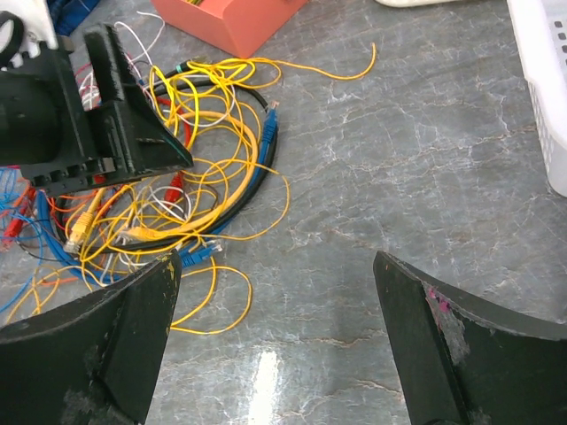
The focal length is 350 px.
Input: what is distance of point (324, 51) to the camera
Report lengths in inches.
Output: 15.3
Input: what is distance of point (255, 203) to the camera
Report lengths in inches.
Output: 12.8
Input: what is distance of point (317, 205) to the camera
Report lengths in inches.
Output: 12.1
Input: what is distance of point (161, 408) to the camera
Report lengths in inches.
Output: 10.5
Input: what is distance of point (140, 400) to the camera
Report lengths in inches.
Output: 4.2
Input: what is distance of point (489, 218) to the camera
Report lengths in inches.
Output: 10.3
